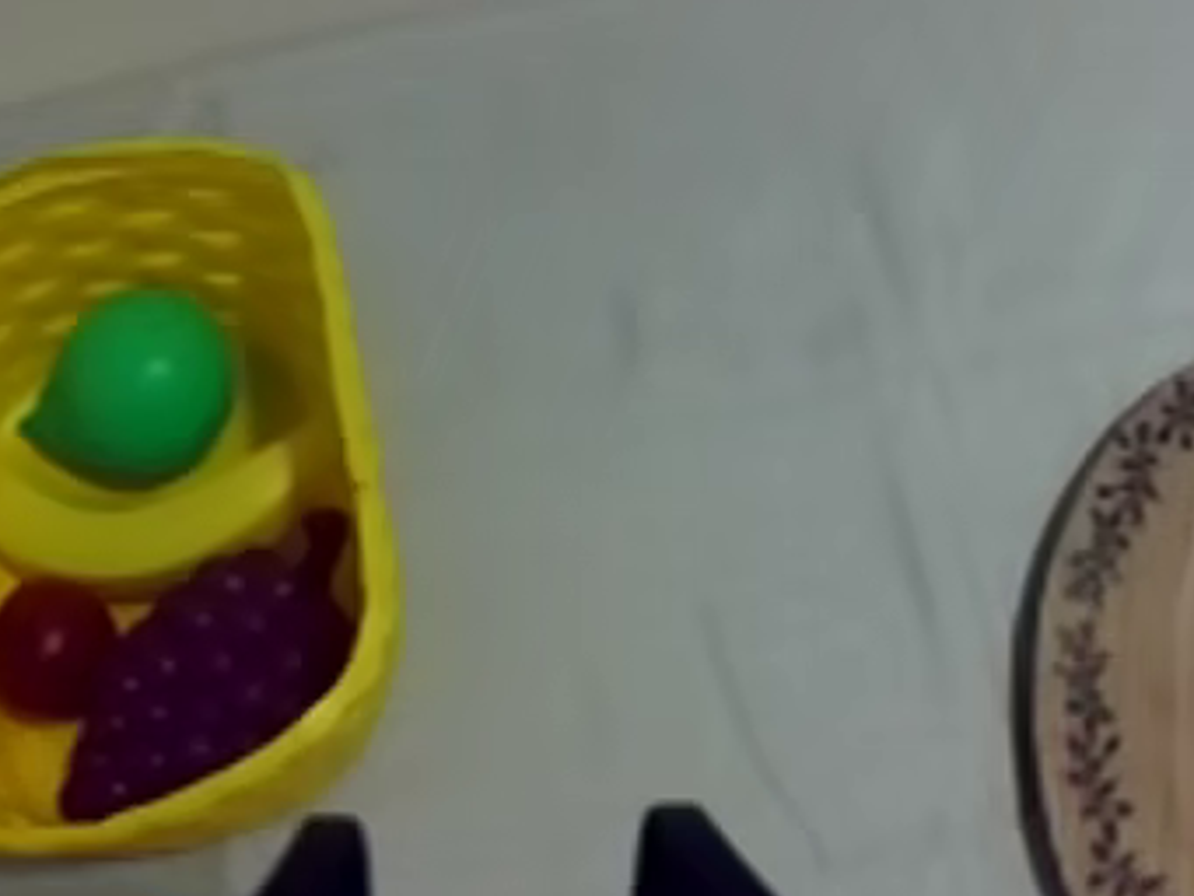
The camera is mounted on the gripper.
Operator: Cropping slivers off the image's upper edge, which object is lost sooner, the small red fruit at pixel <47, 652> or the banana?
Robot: the banana
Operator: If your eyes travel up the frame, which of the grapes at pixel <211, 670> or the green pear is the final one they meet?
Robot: the green pear
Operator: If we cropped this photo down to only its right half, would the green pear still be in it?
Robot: no
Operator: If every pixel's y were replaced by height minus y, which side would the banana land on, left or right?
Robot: left
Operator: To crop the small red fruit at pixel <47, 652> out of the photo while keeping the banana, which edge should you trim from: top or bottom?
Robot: bottom
